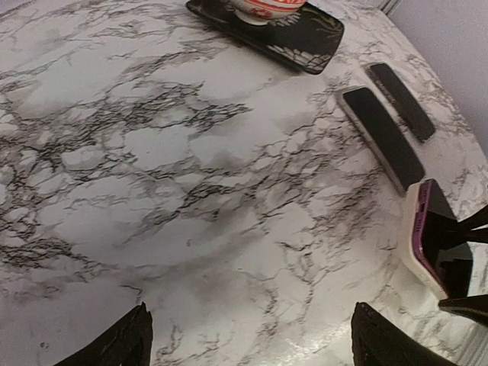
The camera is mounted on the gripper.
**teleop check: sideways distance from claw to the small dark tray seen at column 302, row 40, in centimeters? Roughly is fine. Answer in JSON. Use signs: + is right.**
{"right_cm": 7}

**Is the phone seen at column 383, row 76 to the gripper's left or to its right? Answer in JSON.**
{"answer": "right"}

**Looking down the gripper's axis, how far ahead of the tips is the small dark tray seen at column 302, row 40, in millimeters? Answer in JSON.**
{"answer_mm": 311}

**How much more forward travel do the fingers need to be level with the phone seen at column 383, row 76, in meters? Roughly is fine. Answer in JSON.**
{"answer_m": 0.33}

